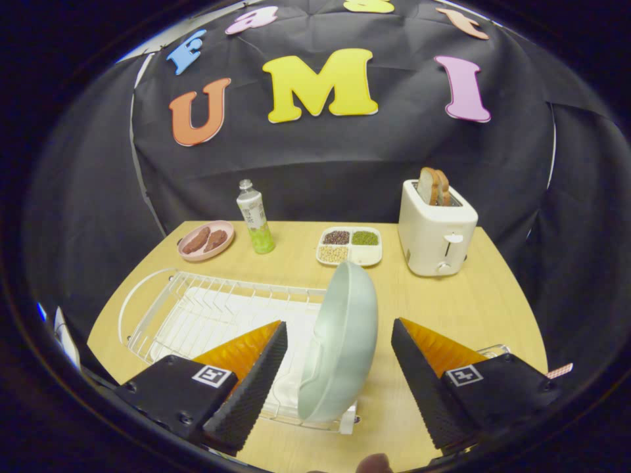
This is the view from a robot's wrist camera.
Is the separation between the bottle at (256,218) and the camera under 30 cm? nope
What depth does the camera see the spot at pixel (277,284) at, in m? about 0.454 m
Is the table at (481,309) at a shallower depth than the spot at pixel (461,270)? yep
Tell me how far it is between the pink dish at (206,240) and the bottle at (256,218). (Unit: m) about 0.260 m
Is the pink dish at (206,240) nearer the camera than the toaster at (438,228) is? nope
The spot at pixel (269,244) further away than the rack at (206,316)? yep
